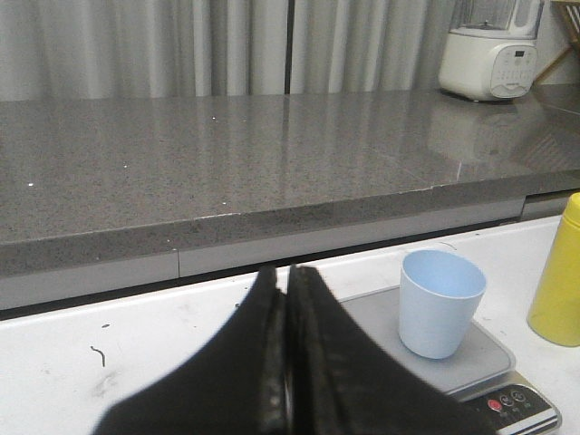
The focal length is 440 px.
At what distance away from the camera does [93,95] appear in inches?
40.32

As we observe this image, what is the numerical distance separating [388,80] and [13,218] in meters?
1.103

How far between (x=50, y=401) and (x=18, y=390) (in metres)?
0.037

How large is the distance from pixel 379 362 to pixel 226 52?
1137mm

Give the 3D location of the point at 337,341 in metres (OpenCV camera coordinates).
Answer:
(0.008, 0.025, 0.078)

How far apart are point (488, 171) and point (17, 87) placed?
960 millimetres

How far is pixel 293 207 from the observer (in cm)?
57.9

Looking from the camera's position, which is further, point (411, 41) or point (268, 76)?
point (411, 41)

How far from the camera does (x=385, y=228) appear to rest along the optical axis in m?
0.671

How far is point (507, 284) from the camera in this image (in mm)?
613

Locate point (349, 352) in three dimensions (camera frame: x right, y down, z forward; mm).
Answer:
(10, 26, 75)

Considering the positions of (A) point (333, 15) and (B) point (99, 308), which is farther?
(A) point (333, 15)

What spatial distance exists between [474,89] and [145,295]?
996 mm

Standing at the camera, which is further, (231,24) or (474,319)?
(231,24)

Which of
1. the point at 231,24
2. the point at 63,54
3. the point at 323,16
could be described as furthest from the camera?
the point at 323,16

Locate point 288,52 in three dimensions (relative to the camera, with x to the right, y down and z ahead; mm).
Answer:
(-6, -384, 1177)

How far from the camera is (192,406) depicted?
0.188 feet

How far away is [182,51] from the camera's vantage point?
1091 mm

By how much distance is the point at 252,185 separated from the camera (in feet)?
2.065

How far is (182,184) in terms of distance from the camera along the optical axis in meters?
0.620

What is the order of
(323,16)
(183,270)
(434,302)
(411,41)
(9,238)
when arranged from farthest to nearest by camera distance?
1. (411,41)
2. (323,16)
3. (183,270)
4. (9,238)
5. (434,302)

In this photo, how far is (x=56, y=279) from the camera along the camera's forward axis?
0.507m

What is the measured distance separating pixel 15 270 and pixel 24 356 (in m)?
0.091
